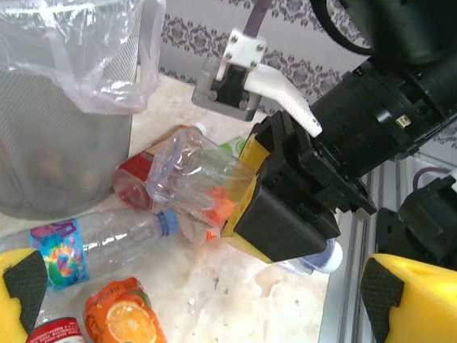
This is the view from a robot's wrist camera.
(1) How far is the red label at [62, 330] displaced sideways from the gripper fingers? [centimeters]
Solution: It comes to 12.0 cm left.
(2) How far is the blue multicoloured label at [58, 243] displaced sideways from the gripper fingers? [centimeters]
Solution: It comes to 14.5 cm left.
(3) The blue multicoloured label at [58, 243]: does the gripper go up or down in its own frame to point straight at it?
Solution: The gripper should go down.
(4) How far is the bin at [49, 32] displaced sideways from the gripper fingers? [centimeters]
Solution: It comes to 11.1 cm left.
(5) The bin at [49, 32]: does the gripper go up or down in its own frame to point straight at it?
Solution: You'd move up.
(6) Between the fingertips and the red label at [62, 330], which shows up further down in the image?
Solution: The red label at [62, 330] is further down in the image.
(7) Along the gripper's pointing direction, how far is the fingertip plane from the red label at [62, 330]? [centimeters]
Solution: About 10.5 cm, forward only.
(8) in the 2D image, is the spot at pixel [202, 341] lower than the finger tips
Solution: Yes.
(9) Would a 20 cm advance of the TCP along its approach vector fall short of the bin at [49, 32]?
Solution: No.
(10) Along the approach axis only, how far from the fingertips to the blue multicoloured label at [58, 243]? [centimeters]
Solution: About 17.5 cm.
